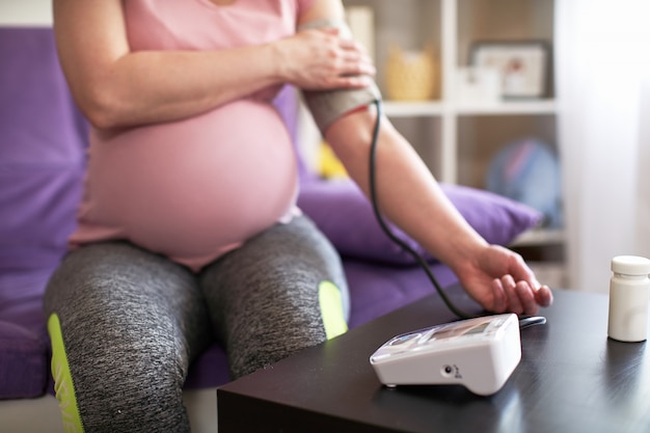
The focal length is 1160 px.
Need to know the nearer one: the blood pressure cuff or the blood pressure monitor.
blood pressure monitor
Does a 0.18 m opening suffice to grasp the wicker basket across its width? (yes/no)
yes
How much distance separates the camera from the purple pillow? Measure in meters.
1.9
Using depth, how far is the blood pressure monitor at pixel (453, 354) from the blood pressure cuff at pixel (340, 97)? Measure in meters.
0.5
